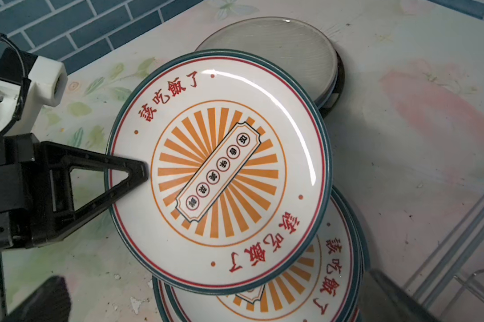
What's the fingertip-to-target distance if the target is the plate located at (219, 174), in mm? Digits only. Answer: 140
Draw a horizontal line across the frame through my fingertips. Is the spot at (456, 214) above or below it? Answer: above
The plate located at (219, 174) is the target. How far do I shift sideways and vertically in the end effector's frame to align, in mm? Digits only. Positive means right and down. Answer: 10, 55
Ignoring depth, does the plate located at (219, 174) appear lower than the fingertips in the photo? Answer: no
